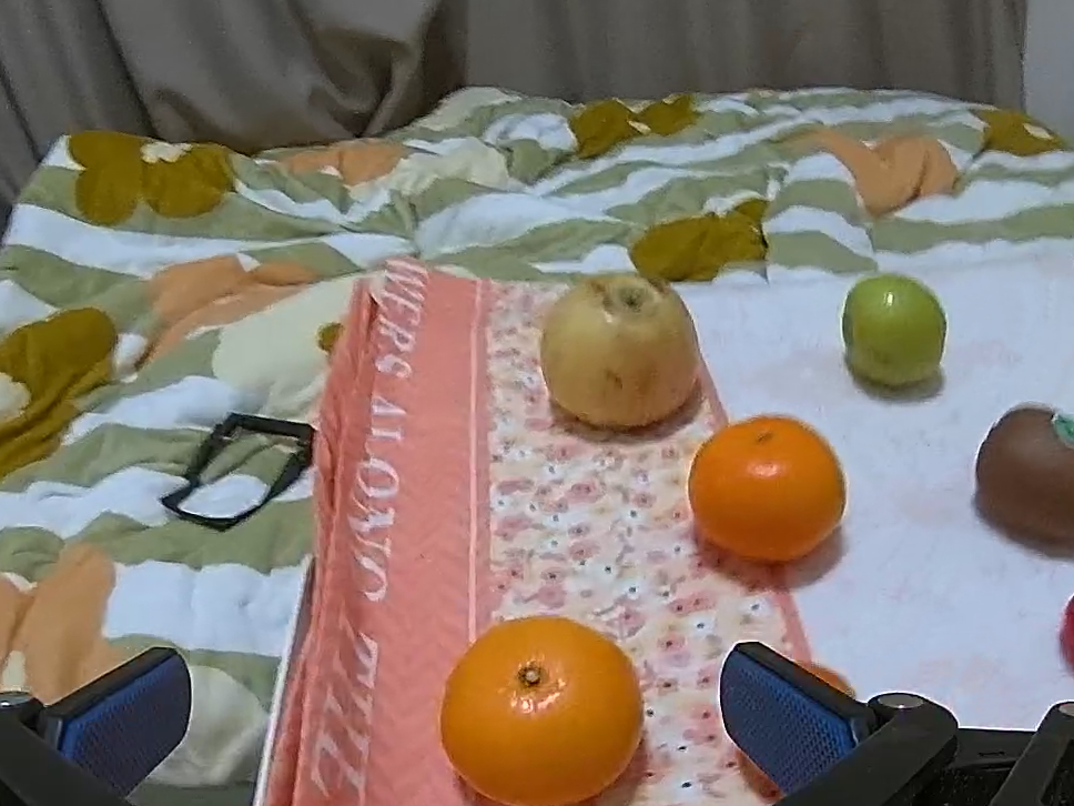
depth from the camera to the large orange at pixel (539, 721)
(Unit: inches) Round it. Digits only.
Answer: 8
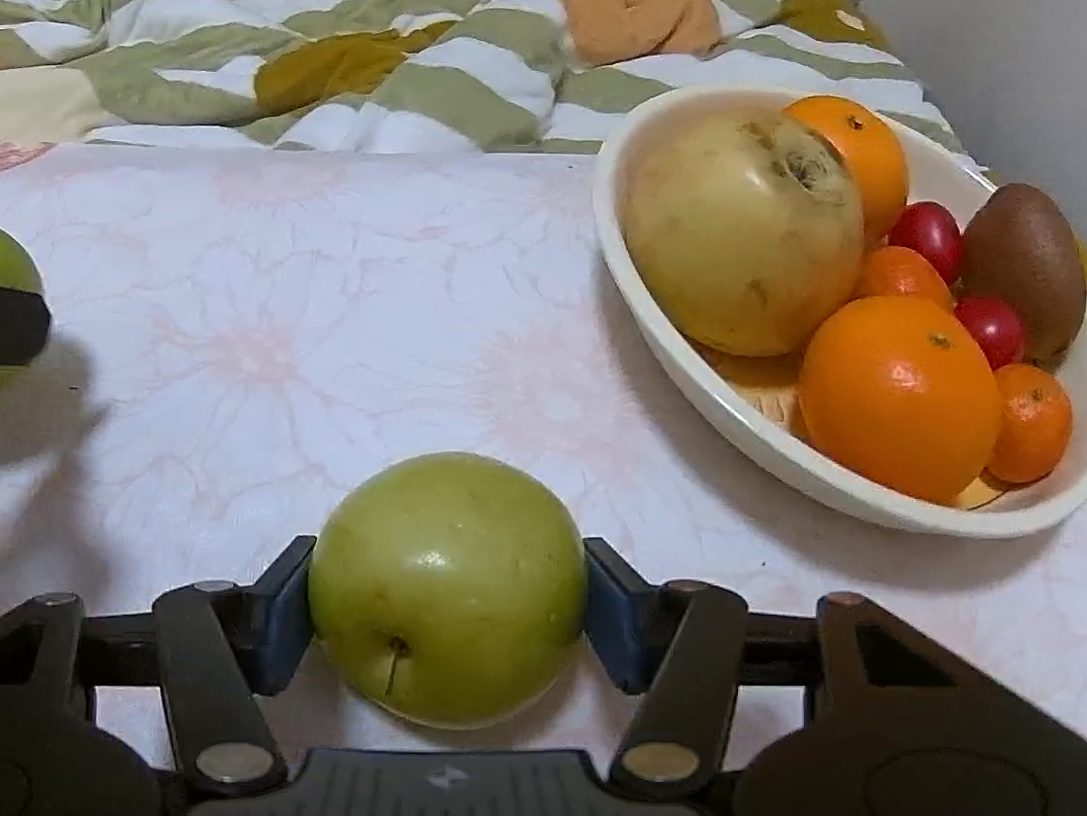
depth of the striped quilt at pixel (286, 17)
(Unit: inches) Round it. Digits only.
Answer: 29
